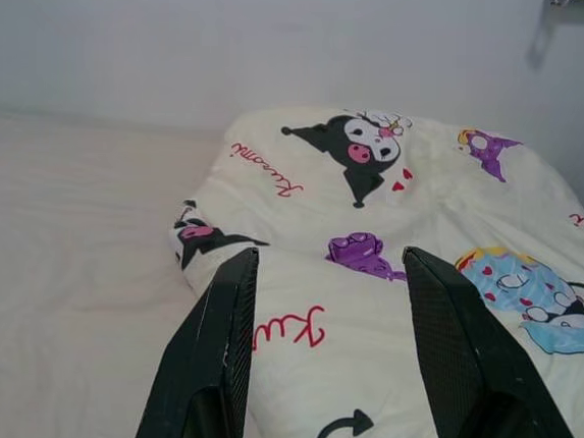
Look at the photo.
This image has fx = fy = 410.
Query: Please report the distance between the lens and the surface at 346,239.
A: 16 centimeters
B: 58 centimeters
C: 30 centimeters
D: 8 centimeters
Result: B
Query: Looking at this photo, what's the depth of the surface at 144,150?
A: 182 centimeters
B: 41 centimeters
C: 86 centimeters
D: 385 centimeters
Result: C
Query: Tell me if the surface at 242,135 is nearer to the camera than 50 centimeters.
A: No
B: Yes
Result: A
Query: I'd like the distance from the camera to the surface at 196,387.
A: 4 centimeters
B: 7 centimeters
C: 11 centimeters
Result: B
Query: Report the point-to-point distance between the surface at 196,387 and the surface at 242,135.
A: 71 centimeters
B: 47 centimeters
Result: A
Query: At what distance from the camera does the surface at 100,2 appear?
A: 14 centimeters
B: 25 centimeters
C: 81 centimeters
D: 45 centimeters
Result: C
Query: Compared with the surface at 549,195, is the surface at 371,254 farther from the camera?
A: Yes
B: No
Result: B
